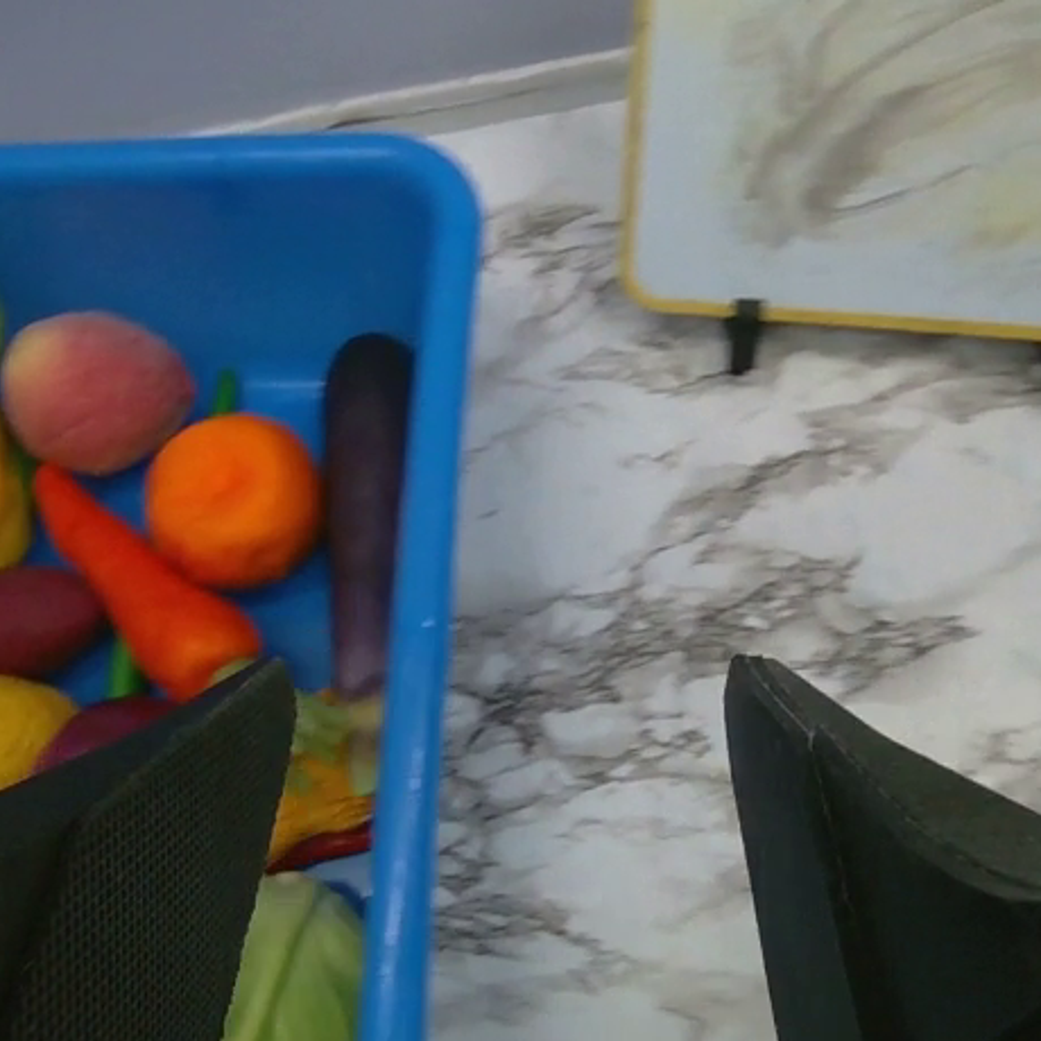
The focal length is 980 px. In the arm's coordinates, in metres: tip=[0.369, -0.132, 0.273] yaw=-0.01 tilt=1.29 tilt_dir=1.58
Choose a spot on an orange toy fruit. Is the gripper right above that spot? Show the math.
Orange toy fruit: at (231, 474)
Where the gripper would land: (582, 865)
Error right in the image ≈ -0.136 m
Error up in the image ≈ 0.147 m
Image right, in the arm's axes = (cos(yaw), sin(yaw)) = (cos(-0.01), sin(-0.01)) = (1.000, -0.010)
Image up, in the arm's axes = (-sin(yaw), cos(yaw)) = (0.010, 1.000)
Move = error right × image right + error up × image up = -0.136 × (1.000, -0.010) + 0.147 × (0.010, 1.000) = (-0.135, 0.148) m
New position = tip + move = (0.369, -0.132) + (-0.135, 0.148) = (0.234, 0.016) m
Distance to move = √((-0.135)² + 0.148²) = 0.200 m
Lined up (within 0.02 m)? 0.200 ≥ 0.02, so no
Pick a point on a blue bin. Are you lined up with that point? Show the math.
Blue bin: at (263, 243)
Where the gripper would land: (582, 865)
Error right in the image ≈ -0.121 m
Error up in the image ≈ 0.232 m
Image right, in the arm's axes = (cos(yaw), sin(yaw)) = (cos(-0.01), sin(-0.01)) = (1.000, -0.010)
Image up, in the arm's axes = (-sin(yaw), cos(yaw)) = (0.010, 1.000)
Move = error right × image right + error up × image up = -0.121 × (1.000, -0.010) + 0.232 × (0.010, 1.000) = (-0.119, 0.233) m
New position = tip + move = (0.369, -0.132) + (-0.119, 0.233) = (0.250, 0.101) m
Distance to move = √((-0.119)² + 0.233²) = 0.262 m
Lined up (within 0.02 m)? 0.262 ≥ 0.02, so no
